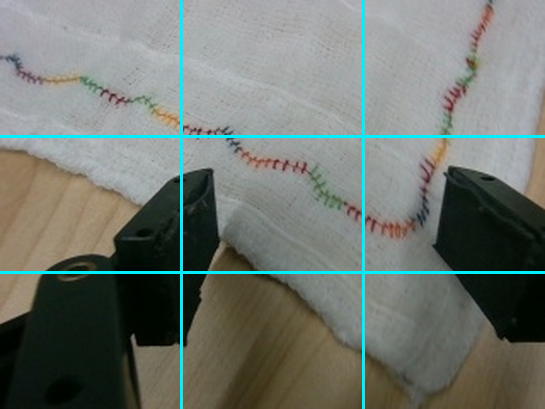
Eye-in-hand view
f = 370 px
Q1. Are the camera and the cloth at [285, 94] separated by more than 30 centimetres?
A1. No.

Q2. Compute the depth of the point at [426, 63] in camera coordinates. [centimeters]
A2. 12.9

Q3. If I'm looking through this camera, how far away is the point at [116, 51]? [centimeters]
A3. 14.6

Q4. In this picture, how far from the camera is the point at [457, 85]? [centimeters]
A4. 12.4

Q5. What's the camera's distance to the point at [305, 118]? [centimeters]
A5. 12.5

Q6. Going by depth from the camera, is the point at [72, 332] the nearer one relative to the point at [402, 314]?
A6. Yes.

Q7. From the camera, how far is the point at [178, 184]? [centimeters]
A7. 9.1

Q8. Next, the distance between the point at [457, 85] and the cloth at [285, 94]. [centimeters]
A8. 6.0

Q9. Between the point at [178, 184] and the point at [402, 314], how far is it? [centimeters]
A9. 6.7

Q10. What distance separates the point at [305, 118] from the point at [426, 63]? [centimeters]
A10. 5.0

